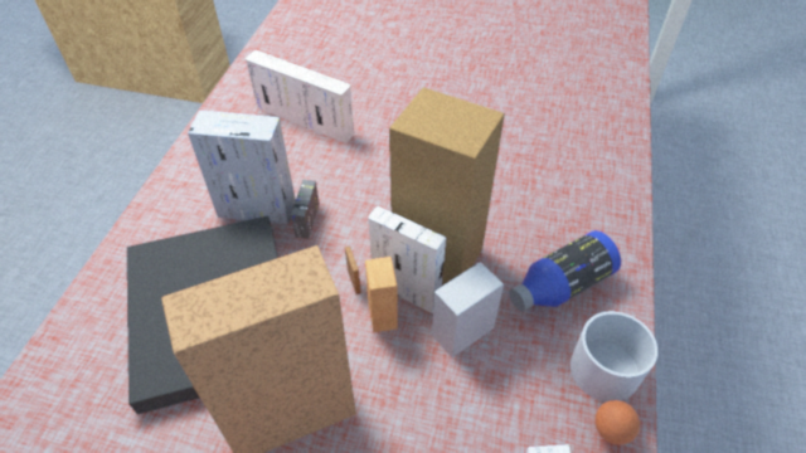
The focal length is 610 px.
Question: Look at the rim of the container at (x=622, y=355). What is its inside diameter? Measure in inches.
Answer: approximately 3 inches

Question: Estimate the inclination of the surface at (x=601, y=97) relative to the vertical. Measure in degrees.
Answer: approximately 90°

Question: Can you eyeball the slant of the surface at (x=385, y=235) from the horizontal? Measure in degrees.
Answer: approximately 90°

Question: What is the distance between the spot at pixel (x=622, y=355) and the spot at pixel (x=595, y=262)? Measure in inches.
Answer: approximately 5 inches

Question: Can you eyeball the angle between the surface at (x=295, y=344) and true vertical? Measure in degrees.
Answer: approximately 0°

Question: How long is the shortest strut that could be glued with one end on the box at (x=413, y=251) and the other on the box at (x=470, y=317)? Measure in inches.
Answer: approximately 1 inch

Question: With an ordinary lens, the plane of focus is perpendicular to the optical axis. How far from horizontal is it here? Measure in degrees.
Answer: approximately 40°

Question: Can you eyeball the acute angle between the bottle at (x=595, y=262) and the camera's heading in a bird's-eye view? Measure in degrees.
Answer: approximately 58°

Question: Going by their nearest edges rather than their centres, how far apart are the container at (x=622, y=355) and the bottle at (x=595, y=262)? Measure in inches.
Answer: approximately 2 inches

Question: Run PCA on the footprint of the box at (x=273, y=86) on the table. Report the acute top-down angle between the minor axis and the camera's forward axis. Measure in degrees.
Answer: approximately 30°

